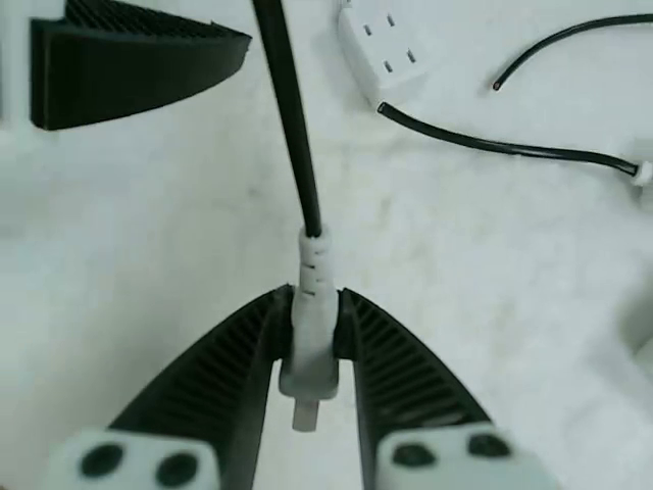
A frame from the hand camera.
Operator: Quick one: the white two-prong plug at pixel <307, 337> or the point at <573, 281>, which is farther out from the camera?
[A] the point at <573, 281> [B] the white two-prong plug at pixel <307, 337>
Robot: A
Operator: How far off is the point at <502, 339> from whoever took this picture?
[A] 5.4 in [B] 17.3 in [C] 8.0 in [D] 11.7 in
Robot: C
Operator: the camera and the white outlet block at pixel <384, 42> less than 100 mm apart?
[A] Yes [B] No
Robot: B
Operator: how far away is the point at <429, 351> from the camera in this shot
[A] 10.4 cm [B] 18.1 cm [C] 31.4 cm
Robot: A
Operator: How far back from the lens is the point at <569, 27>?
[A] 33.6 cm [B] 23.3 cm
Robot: B
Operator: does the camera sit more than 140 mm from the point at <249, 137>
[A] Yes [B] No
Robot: A
